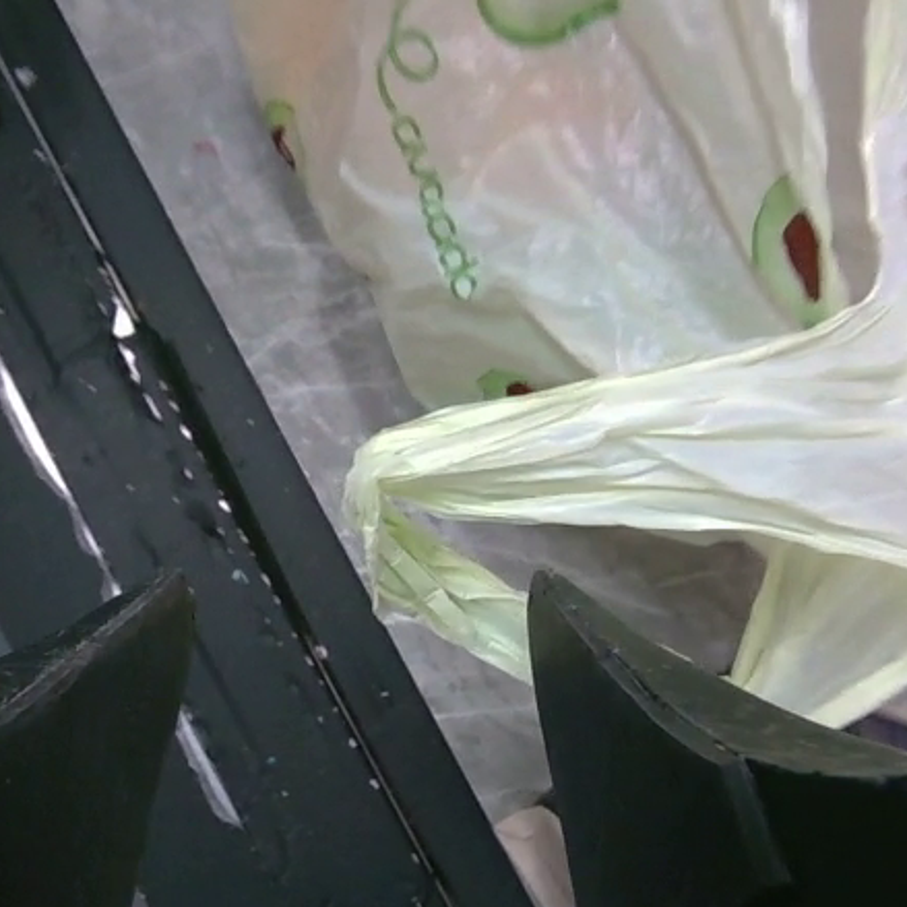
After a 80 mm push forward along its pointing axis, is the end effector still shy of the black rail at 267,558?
Yes
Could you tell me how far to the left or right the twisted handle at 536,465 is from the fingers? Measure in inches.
Maybe 1.3 in right.
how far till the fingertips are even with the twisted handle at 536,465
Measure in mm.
It's 18 mm.
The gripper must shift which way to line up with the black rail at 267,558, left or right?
It's left for the black rail at 267,558.
